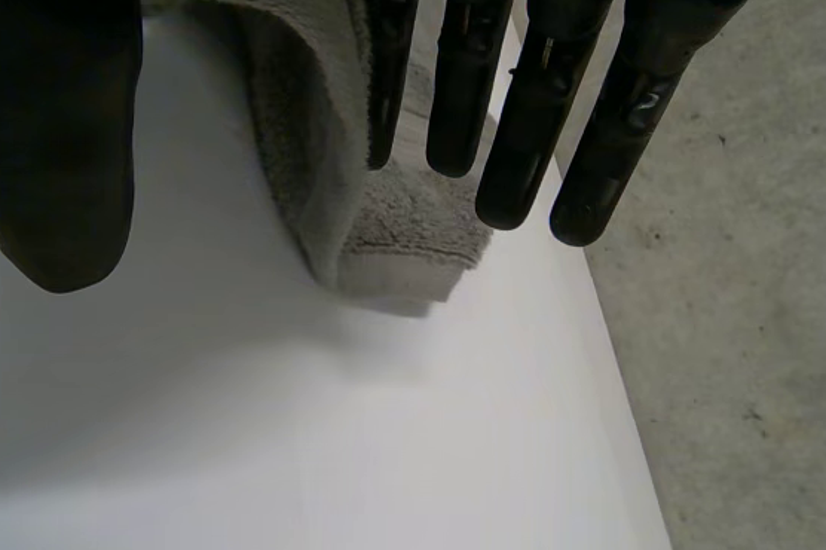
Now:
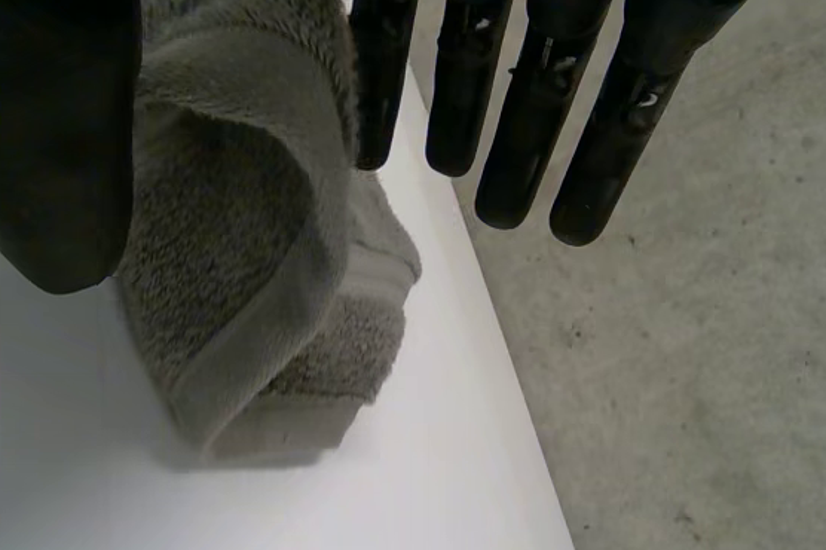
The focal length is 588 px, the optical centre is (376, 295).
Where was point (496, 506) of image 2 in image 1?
[571, 387]
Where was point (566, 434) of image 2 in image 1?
[638, 334]
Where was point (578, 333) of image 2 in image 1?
[657, 235]
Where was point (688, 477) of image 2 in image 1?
[761, 377]
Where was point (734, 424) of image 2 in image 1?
[815, 327]
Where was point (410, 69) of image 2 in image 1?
out of view
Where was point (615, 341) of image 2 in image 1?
[696, 243]
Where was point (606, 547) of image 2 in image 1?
[671, 440]
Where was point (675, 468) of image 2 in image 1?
[748, 368]
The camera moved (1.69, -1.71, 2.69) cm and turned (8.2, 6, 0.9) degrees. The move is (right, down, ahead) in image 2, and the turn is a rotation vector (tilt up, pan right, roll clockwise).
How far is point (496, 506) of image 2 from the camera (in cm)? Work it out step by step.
Match in image 1: (571, 387)
Lens distortion: small
With the camera's turn undone = (571, 387) rotated by (-8.2, -6, -0.9) degrees = (512, 469)
Parallax in y = 469 - 506 = -37 px
Pixels from centre = 469 - 295 = 174 px
Depth = (focal length * move down - pixels from centre * move ahead) / parallax = (588 * (-1.71) - 174 * 2.69) / (-37) = (-1005.48 - 468.06) / (-37) = -1473.54 / (-37) = 39.8 cm
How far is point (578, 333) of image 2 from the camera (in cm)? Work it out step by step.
Match in image 1: (657, 235)
Lens distortion: small
With the camera's turn undone = (657, 235) rotated by (-8.2, -6, -0.9) degrees = (583, 316)
Parallax in y = 316 - 333 = -17 px
Pixels from centre = 316 - 295 = 21 px
Depth = (focal length * move down - pixels from centre * move ahead) / parallax = (588 * (-1.71) - 21 * 2.69) / (-17) = (-1005.48 - 56.49) / (-17) = -1061.97 / (-17) = 62.5 cm
